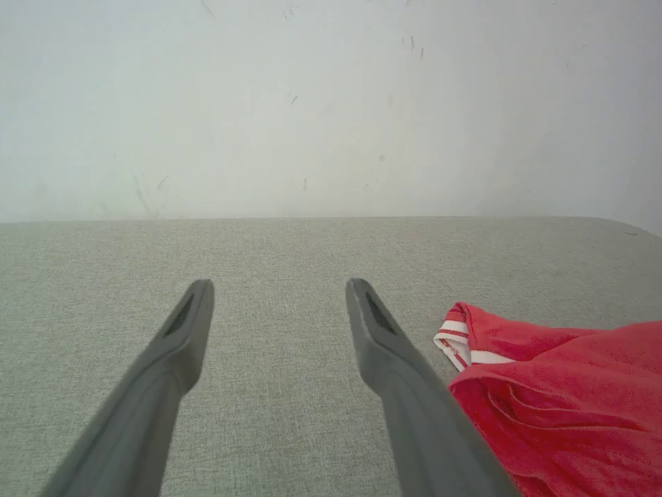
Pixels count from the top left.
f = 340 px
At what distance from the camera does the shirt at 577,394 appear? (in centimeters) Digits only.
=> 19.9
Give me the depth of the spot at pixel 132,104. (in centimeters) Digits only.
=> 45.0
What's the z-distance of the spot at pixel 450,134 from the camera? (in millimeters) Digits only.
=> 588
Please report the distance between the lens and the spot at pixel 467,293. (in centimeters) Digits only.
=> 32.0
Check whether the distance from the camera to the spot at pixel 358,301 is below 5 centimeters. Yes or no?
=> no
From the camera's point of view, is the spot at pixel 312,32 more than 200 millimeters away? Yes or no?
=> yes
